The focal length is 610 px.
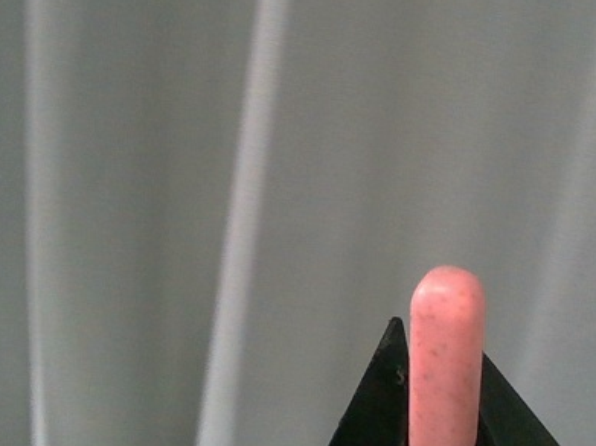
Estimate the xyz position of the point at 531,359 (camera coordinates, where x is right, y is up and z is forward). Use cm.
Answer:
(13.0, -7.7, 33.1)

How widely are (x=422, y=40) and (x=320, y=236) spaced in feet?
0.411

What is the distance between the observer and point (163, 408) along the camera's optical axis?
0.475m

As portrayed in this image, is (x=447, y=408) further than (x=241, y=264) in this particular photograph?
No

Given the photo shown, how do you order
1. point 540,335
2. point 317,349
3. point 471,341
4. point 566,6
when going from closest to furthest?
point 471,341 → point 566,6 → point 540,335 → point 317,349

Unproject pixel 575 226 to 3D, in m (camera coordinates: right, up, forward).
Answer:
(0.149, -0.002, 0.314)

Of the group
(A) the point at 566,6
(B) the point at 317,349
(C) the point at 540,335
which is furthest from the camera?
(B) the point at 317,349

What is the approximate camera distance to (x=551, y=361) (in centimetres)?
33.0

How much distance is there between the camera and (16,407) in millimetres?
509

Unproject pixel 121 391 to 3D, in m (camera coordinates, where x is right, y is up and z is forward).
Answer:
(-0.126, -0.121, 0.453)

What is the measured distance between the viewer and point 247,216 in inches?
13.51

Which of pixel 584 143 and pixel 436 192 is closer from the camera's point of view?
pixel 584 143

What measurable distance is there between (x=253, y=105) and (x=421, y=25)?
101mm

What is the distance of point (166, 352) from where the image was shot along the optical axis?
45.7 centimetres

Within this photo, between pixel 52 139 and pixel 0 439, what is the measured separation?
29.0 centimetres

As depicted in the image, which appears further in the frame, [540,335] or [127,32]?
[127,32]

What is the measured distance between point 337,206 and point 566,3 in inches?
6.48

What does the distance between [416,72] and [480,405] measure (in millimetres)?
278

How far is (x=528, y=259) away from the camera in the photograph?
0.331 m

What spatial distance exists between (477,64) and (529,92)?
0.032 m

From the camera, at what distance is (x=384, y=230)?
1.185ft

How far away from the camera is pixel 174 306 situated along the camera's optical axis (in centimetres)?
44.3

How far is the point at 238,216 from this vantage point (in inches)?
13.46
